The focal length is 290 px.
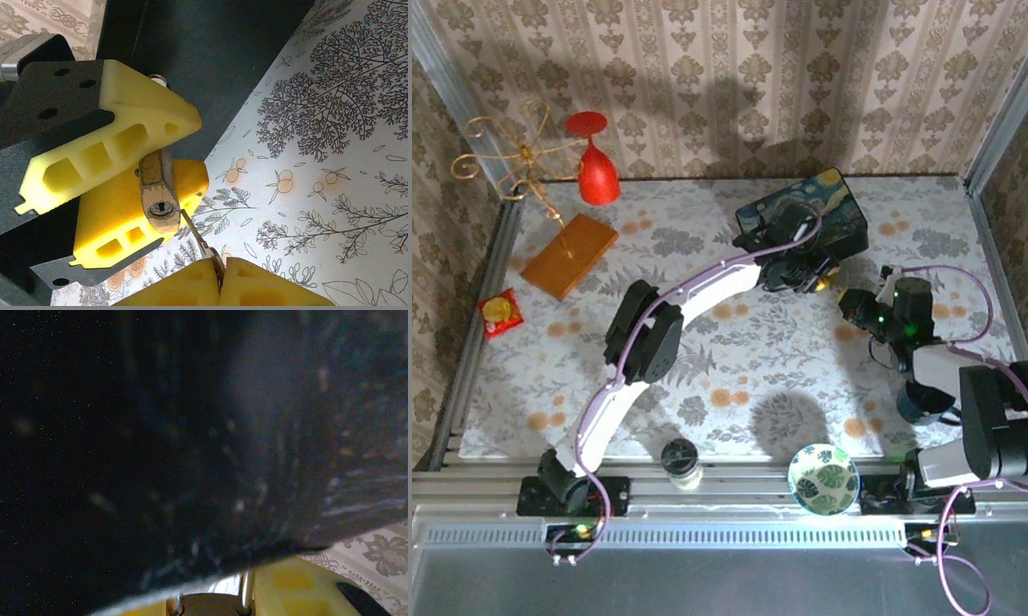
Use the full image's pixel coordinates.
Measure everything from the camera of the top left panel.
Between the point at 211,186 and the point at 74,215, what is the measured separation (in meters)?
0.13

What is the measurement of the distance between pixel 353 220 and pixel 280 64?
0.12m

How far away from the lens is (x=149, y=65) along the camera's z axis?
0.17 meters

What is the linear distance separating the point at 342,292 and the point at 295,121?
104 mm

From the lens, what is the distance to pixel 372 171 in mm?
146

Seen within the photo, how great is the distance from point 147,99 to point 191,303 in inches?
2.50

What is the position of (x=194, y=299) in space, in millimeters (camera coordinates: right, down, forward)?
(-2, 35, 69)

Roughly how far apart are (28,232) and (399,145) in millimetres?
170

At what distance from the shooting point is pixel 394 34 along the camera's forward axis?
15.9 centimetres

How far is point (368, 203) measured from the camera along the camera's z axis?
5.61 inches

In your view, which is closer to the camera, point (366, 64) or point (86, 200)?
point (86, 200)

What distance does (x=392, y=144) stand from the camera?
142 mm

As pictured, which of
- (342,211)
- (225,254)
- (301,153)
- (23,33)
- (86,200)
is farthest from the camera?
(23,33)

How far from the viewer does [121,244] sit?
0.12 m

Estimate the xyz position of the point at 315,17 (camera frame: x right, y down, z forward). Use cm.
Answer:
(7.8, -9.5, 20.4)

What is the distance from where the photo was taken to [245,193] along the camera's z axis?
0.21 meters

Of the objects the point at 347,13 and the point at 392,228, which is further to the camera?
the point at 347,13

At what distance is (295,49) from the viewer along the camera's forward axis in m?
0.21

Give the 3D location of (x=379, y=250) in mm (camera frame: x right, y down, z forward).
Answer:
(82, 46, 132)

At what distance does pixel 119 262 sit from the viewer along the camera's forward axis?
0.12 meters

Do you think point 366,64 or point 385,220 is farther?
point 366,64

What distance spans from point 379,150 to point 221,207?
114 mm

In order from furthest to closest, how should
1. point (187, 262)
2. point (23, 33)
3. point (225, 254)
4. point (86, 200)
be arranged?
point (23, 33), point (187, 262), point (225, 254), point (86, 200)
